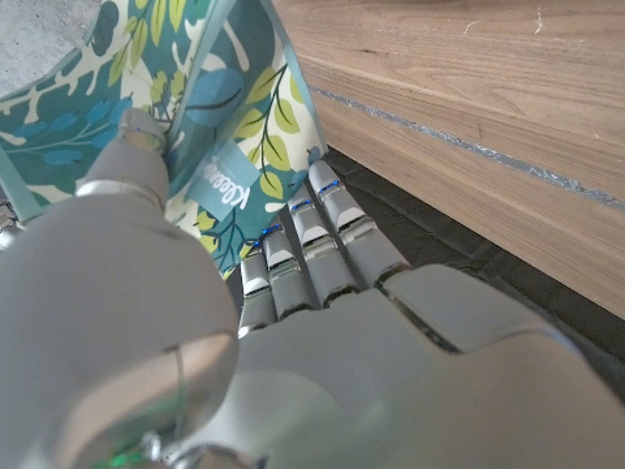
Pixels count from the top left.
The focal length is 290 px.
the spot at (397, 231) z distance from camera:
70.8 cm
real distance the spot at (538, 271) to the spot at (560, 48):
41.8 cm
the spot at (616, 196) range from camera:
30.2 cm
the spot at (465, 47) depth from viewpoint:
29.3 cm
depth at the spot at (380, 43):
38.0 cm
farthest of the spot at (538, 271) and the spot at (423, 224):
the spot at (423, 224)
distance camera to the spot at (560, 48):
23.5 cm
